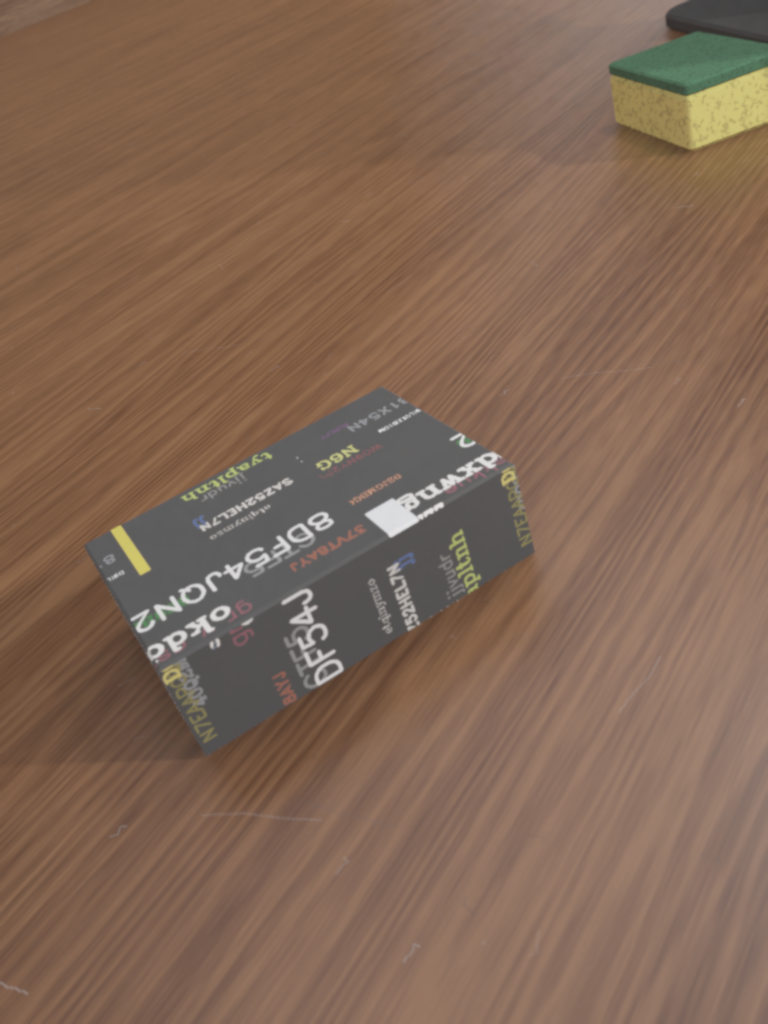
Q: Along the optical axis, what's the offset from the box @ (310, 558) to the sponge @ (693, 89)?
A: The sponge @ (693, 89) is 228 millimeters farther back.
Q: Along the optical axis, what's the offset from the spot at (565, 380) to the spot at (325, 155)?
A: The spot at (325, 155) is 337 millimeters farther back.
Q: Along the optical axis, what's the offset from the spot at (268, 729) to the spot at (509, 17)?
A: The spot at (509, 17) is 651 millimeters farther back.
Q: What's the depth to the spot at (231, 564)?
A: Approximately 253 millimeters.
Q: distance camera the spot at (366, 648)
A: Somewhere near 255 millimeters.
